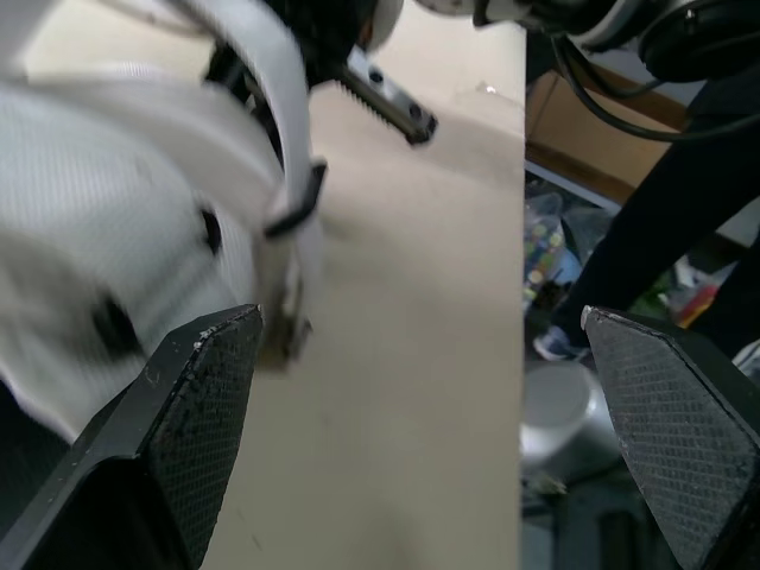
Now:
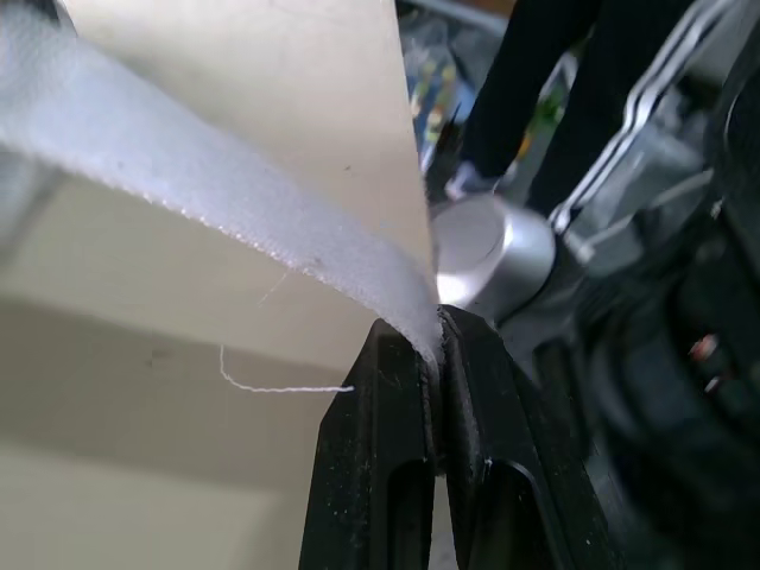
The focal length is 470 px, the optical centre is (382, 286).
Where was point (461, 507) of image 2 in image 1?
on the gripper
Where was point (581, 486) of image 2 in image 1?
on the gripper
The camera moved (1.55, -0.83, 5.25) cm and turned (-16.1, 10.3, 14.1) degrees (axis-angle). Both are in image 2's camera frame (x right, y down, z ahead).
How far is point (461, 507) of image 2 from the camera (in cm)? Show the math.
In image 1: it moves with the camera, so can't triangulate
Estimated depth ≈ 6.8 cm
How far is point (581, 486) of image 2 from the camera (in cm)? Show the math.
In image 1: it moves with the camera, so can't triangulate
Estimated depth ≈ 6.1 cm
